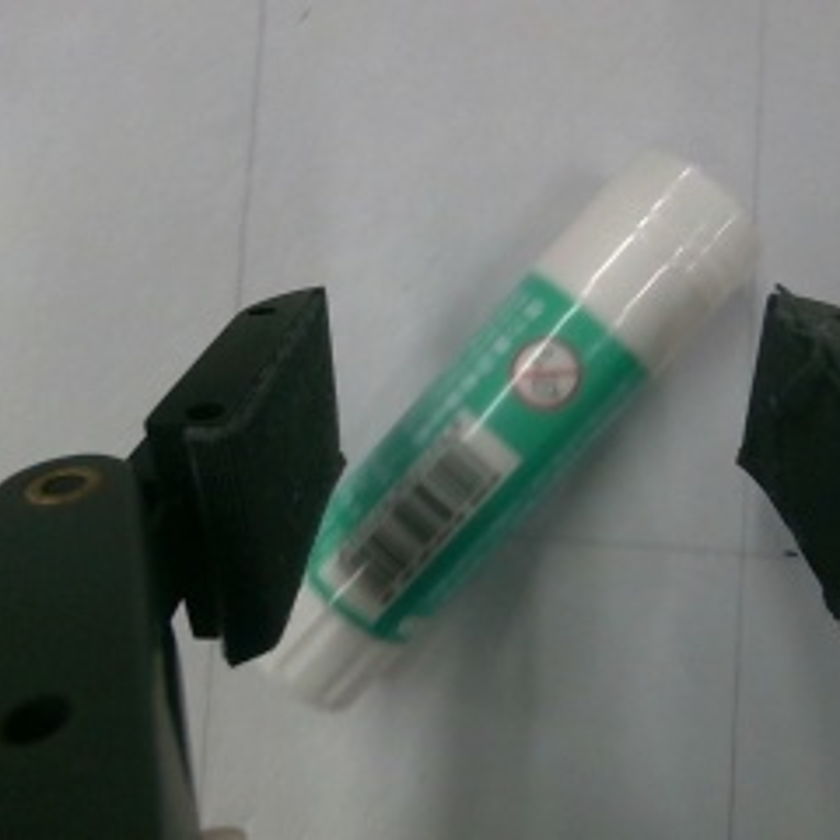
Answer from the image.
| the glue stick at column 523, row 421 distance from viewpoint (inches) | 4 |
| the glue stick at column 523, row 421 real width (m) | 0.02 |
